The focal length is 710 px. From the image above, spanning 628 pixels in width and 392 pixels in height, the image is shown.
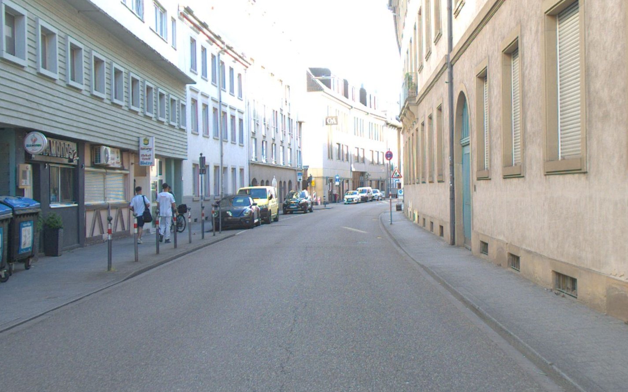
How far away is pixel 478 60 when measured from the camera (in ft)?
52.1

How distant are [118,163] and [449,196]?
10785 millimetres

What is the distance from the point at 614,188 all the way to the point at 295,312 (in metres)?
4.11

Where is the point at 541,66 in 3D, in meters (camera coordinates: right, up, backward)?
(3.41, 1.84, -10.55)

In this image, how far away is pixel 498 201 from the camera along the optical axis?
1394cm

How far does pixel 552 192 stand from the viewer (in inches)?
401

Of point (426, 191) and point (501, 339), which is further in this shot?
point (426, 191)

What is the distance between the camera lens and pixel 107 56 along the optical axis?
22.1m

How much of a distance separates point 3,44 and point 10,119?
1474mm

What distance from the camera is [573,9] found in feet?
31.8

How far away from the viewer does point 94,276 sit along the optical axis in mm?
13767

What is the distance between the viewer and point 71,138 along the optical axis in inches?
776

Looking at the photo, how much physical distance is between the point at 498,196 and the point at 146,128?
1598 centimetres

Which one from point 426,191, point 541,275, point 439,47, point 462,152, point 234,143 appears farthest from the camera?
point 234,143

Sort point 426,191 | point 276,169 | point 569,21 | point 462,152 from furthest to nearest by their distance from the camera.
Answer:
point 276,169
point 426,191
point 462,152
point 569,21

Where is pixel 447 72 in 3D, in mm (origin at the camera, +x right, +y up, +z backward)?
(3835, 3382, -20330)

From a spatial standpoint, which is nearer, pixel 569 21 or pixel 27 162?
pixel 569 21

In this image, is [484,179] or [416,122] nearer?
[484,179]

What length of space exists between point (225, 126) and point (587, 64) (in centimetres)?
3557

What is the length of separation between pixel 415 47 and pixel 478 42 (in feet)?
50.6

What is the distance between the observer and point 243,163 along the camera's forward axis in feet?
155

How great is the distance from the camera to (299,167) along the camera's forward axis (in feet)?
225

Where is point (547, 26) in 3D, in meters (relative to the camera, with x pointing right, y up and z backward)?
(3.39, 2.34, -10.20)
